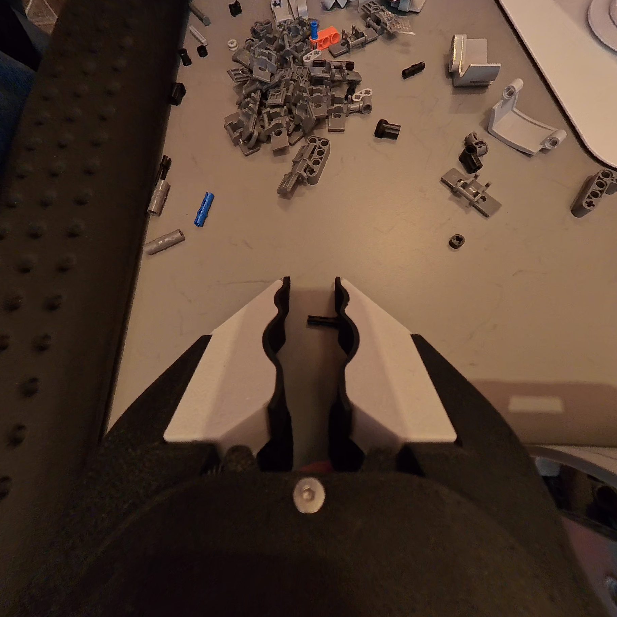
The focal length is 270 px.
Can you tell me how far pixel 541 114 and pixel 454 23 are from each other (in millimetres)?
104

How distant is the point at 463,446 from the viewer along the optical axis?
61 millimetres

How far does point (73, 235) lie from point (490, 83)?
0.284 meters

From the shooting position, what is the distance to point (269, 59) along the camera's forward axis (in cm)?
18.9

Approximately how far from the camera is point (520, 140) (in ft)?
0.569

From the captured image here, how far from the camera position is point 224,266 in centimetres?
17.1

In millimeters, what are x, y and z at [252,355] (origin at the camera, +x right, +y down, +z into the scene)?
(-17, 15, 85)

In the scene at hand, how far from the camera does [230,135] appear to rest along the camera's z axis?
19.3 centimetres

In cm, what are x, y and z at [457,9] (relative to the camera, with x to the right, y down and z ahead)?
(11.8, -23.6, 21.3)

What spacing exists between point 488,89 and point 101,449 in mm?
283

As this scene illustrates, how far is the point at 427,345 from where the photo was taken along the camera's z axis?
0.089 meters

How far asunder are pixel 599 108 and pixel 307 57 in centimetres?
19.8

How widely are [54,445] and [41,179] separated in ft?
0.521

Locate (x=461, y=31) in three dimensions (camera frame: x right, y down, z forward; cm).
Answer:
(11.8, -21.1, 20.6)

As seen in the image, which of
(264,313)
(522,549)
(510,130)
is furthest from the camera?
(510,130)

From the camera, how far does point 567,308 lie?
14.5 centimetres

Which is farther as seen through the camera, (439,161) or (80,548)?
(439,161)

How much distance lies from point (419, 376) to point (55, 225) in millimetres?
211

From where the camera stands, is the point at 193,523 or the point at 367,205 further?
the point at 367,205

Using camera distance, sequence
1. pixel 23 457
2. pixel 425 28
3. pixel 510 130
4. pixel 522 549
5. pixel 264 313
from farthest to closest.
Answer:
1. pixel 425 28
2. pixel 510 130
3. pixel 23 457
4. pixel 264 313
5. pixel 522 549

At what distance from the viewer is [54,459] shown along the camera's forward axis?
130 mm

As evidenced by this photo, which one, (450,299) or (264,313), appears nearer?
(264,313)

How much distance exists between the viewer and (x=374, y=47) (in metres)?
0.209
